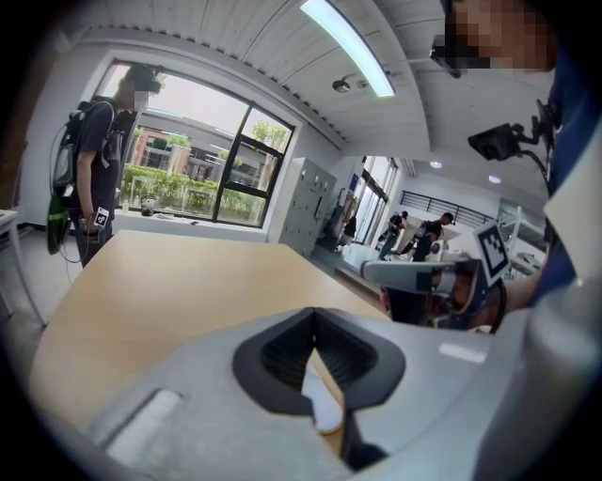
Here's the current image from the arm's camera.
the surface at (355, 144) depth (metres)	2.68
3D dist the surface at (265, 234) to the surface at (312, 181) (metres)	1.24
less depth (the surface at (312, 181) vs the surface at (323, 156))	surface at (312, 181)
